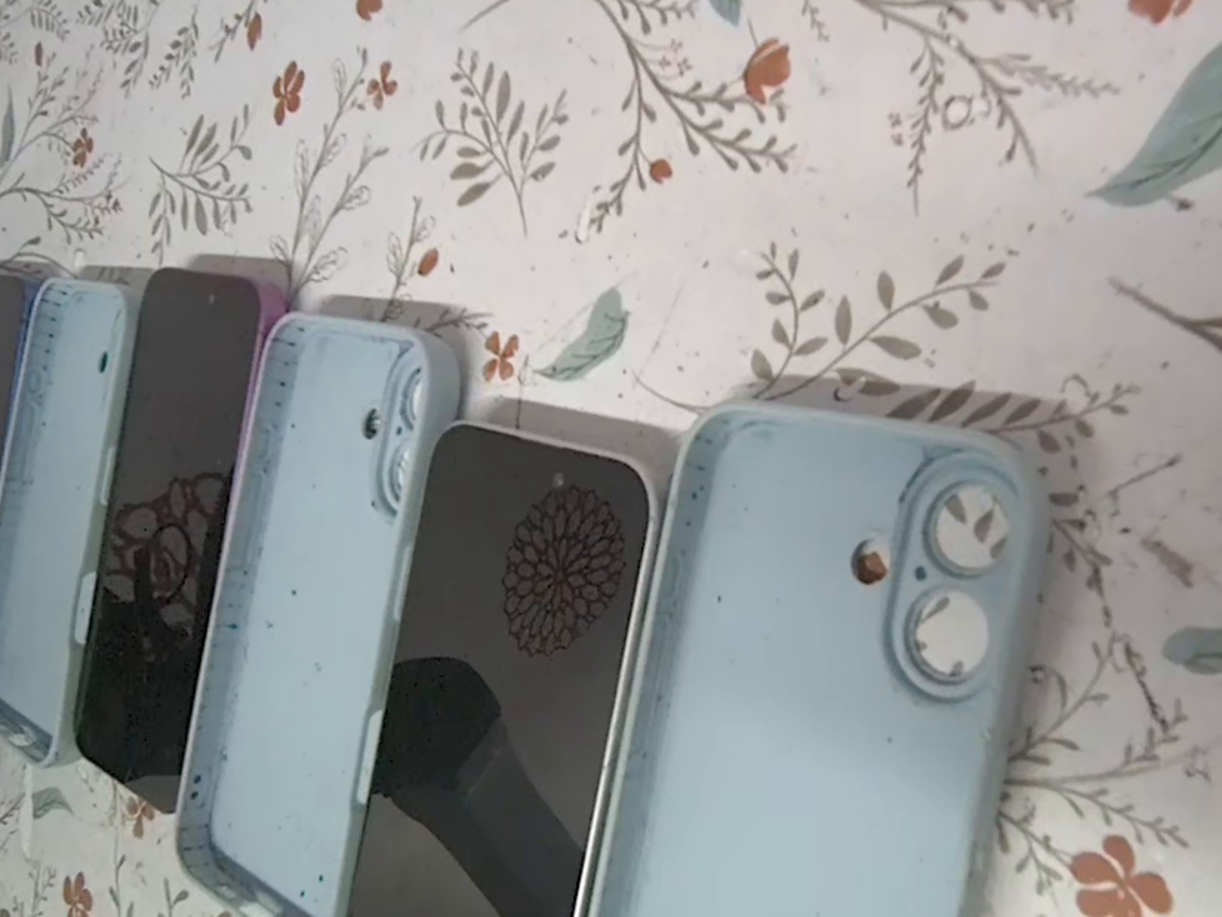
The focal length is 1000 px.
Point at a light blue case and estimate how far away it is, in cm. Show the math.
Position in the image: (356, 385)
Edge pixels: (240, 908), (372, 323)
Apparent span = sqrt((372 - 240)^2 + (908 - 323)^2) = 600 px
True span ≈ 15.4 cm
Distance = focal length * true span / apparent span = 1000 * 15.4 / 600 = 25.7 cm
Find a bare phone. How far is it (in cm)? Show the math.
Position in the image: (197, 323)
Edge pixels: (113, 777), (214, 273)
Apparent span = sqrt((214 - 113)^2 + (777 - 273)^2) = 514 px
True span ≈ 14.5 cm
Distance = focal length * true span / apparent span = 1000 * 14.5 / 514 = 28.2 cm
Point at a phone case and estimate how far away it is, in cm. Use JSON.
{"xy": [810, 779], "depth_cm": 18.5}
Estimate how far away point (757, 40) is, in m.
0.208
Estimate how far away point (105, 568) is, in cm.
31.5
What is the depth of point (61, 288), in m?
0.351
